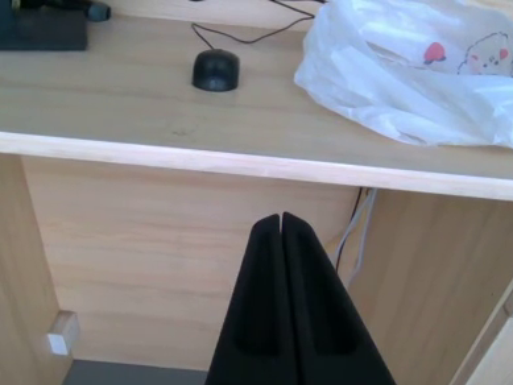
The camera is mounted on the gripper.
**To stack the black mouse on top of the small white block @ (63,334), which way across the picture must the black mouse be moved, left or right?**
Left

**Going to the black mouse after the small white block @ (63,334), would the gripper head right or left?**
Right

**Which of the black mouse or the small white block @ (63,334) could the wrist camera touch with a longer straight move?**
The small white block

